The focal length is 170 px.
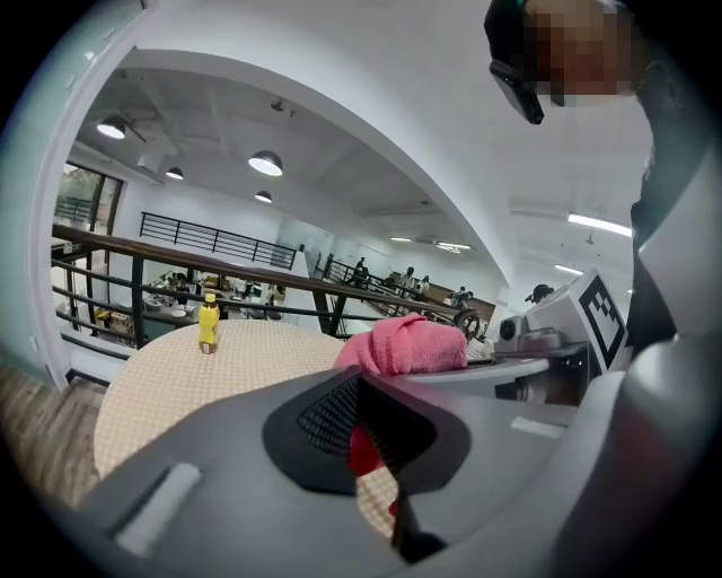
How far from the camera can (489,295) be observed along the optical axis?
5450mm

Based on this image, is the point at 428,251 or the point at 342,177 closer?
the point at 342,177

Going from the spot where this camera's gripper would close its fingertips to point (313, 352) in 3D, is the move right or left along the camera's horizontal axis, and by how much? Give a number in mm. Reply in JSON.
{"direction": "left", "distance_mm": 231}

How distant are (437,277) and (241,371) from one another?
7258mm

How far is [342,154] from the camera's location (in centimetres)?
389.4

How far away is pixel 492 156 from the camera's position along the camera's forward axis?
7.354ft

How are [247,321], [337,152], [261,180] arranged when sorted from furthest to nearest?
[261,180], [337,152], [247,321]

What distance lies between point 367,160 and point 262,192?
11.679ft

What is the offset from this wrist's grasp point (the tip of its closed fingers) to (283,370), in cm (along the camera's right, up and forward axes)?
(-30.1, -27.4, 46.2)

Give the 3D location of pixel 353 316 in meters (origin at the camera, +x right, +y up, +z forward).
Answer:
(-0.065, -0.286, 1.499)

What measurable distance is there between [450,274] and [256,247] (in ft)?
26.355

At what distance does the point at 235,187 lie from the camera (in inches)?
188.50

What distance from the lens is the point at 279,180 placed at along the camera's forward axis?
5.422m

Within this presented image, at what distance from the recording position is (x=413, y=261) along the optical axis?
275.51 inches

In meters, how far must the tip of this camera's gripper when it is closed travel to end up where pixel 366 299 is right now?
1.378

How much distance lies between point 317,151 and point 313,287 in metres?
4.726

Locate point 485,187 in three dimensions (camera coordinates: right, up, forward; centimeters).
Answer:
(227.2, 176.7, 244.1)

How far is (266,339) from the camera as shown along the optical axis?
0.731 metres

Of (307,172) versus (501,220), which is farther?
(307,172)

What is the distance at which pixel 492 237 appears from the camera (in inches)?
114.51

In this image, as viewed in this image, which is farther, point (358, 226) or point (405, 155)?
point (358, 226)

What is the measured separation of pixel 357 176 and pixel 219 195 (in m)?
5.228

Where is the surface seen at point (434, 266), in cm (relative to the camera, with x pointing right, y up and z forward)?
(311.5, 75.0, 681.1)

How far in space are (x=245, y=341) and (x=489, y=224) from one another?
3.862 meters

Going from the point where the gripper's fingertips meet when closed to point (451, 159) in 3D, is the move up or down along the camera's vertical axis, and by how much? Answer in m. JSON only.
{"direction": "up", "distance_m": 1.643}

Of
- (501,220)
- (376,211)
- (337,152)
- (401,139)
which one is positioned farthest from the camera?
(376,211)

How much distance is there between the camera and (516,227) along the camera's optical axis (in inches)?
153.05
